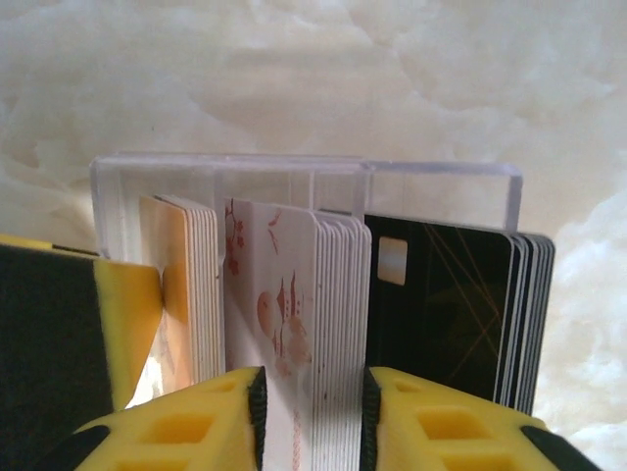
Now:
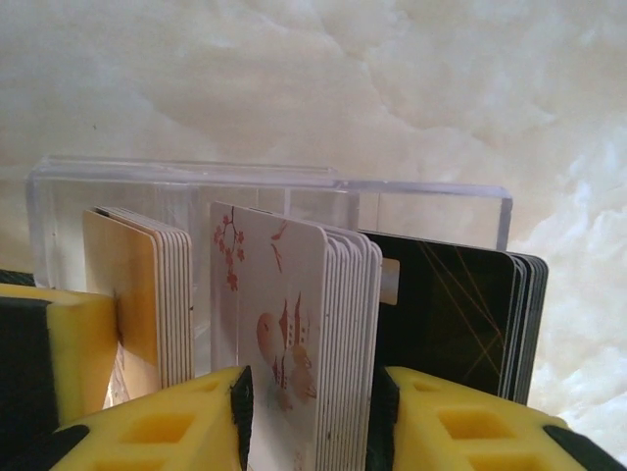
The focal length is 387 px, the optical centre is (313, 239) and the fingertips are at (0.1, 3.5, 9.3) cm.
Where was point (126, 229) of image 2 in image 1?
[166, 208]
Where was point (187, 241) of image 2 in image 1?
[213, 217]
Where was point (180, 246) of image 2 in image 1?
[207, 222]
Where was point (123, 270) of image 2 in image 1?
[165, 244]
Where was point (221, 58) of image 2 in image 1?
[257, 59]
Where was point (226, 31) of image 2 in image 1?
[261, 34]
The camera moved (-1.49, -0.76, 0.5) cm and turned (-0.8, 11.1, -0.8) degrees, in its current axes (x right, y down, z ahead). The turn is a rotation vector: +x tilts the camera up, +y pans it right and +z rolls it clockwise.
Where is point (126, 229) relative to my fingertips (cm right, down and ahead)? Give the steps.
Match in image 1: (166, 208)
Lens distortion: small
With the camera's turn undone = (166, 208) rotated by (0.8, -11.1, 0.8) degrees = (72, 196)
Shift in x = 72 - 126 = -54 px
Pixels from centre = 72 - 313 = -241 px
Depth = (focal length · move right - pixels from centre · move ahead) / shift = (387 · (-1.49) - (-241) · 0.5) / (-54) = (-576.63 - (-120.5)) / (-54) = -456.13 / (-54) = 8.4 cm
Right of the camera = (x - centre x) · depth / focal length = (126 - 313) · 8.4 / 387 = -4.1 cm
Down from the camera = (y - centre y) · depth / focal length = (229 - 239) · 8.4 / 387 = -0.2 cm
From the fingertips = (right, down, depth) - fingertips = (-4.1, -0.2, 8.4) - (0.1, 3.5, 9.3) = (-4.2, -3.7, -0.9) cm
If I closed now, would that point be between the fingertips? no
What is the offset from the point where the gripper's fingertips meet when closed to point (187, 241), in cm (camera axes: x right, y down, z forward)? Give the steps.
Match in image 1: (213, 217)
Lens distortion: small
With the camera's turn undone = (213, 217) rotated by (0.8, -11.1, 0.8) degrees = (128, 208)
Shift in x = 128 - 187 = -59 px
Pixels from centre = 128 - 313 = -185 px
Depth = (focal length · move right - pixels from centre · move ahead) / shift = (387 · (-1.49) - (-185) · 0.5) / (-59) = (-576.63 - (-92.5)) / (-59) = -484.13 / (-59) = 8.2 cm
Right of the camera = (x - centre x) · depth / focal length = (187 - 313) · 8.2 / 387 = -2.7 cm
Down from the camera = (y - centre y) · depth / focal length = (241 - 239) · 8.2 / 387 = 0.0 cm
From the fingertips = (right, down, depth) - fingertips = (-2.7, 0.0, 8.2) - (0.1, 3.5, 9.3) = (-2.8, -3.5, -1.1) cm
If I closed now, would that point be between the fingertips? no
